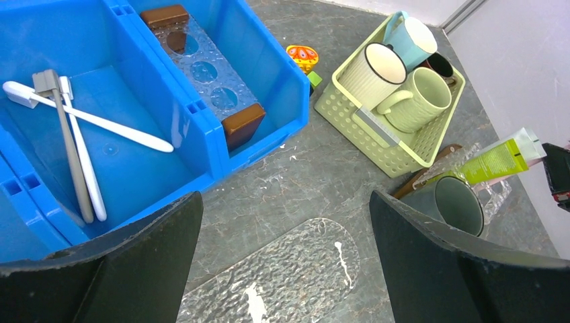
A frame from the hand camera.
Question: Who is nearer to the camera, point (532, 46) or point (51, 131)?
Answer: point (51, 131)

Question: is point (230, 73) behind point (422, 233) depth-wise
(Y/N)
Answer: Y

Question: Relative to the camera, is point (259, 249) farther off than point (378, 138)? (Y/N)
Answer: N

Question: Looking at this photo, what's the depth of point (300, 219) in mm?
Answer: 418 millimetres

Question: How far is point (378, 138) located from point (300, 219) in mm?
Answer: 179 millimetres

